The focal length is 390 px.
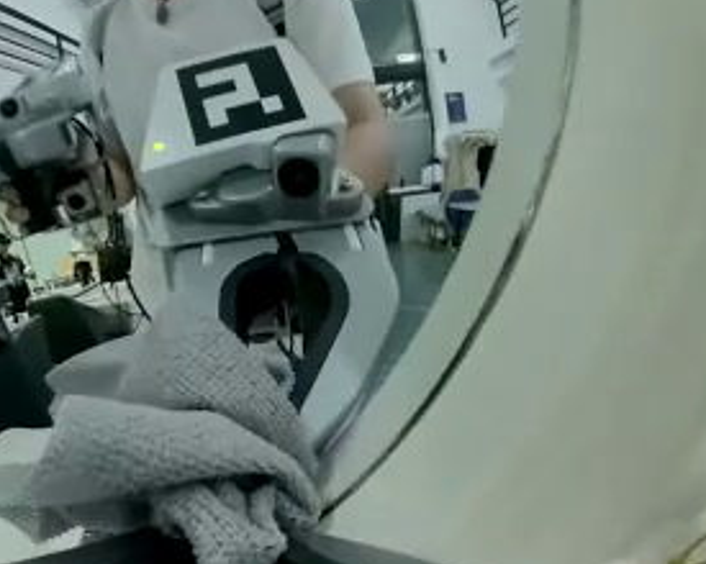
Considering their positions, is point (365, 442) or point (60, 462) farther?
point (365, 442)

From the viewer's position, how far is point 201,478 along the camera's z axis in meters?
0.078

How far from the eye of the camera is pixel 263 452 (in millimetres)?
88

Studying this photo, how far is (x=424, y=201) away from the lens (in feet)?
19.359

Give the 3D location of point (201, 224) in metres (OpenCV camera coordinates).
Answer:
(-0.065, -0.027, 0.164)

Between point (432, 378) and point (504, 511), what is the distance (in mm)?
40

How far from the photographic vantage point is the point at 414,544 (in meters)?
0.095

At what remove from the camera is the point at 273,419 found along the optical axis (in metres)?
0.095

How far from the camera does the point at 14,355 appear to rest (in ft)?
2.489

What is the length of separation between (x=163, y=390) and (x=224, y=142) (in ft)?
0.372

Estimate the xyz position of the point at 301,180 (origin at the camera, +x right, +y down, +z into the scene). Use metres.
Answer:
(-0.020, -0.042, 0.159)

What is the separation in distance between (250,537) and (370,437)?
46mm

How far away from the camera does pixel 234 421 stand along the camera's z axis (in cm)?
8.9

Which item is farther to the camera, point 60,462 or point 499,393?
point 499,393

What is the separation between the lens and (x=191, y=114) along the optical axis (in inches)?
6.32

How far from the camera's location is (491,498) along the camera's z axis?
9.3 centimetres

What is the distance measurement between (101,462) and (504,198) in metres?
0.114

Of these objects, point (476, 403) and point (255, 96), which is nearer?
point (476, 403)

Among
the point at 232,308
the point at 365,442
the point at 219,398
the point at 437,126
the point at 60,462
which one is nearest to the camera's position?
the point at 60,462

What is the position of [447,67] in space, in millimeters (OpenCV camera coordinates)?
(1550, -3242, 5882)

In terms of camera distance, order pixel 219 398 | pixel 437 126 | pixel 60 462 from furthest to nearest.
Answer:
pixel 437 126
pixel 219 398
pixel 60 462
